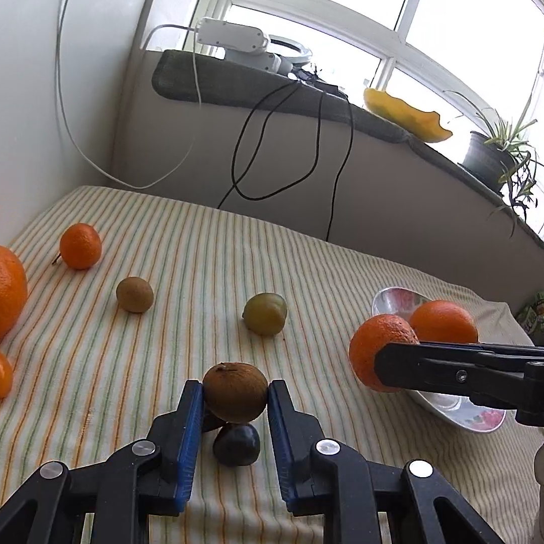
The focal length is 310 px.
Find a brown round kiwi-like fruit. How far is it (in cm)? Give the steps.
Location: (234, 389)
Endpoints: (235, 362), (235, 423)
Size in pixels = 423 - 362 = 61 px
Actual size ≈ 2.4 cm
Depth = focal length × actual size / size in pixels = 310 × 2.4 / 61 = 12.2 cm
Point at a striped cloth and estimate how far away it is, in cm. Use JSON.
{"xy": [97, 371], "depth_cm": 16.8}
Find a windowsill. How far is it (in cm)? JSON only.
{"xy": [226, 83], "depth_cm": 37.2}
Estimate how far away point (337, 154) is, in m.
0.43
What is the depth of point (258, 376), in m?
0.12
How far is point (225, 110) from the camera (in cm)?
39.8
